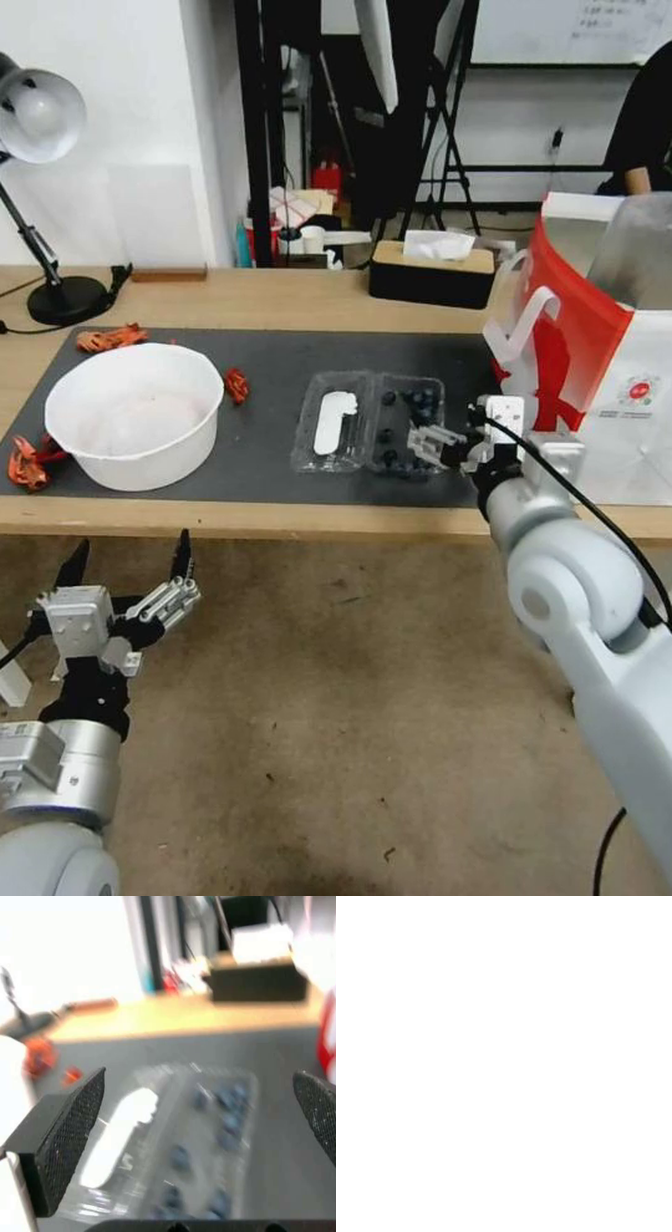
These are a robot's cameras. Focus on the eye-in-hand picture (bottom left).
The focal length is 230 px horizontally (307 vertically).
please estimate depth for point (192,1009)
60.2 centimeters.

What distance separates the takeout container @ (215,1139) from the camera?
28.6 centimeters.

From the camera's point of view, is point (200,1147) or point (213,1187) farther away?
Point (200,1147).

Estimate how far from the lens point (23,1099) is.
35.2 centimeters.

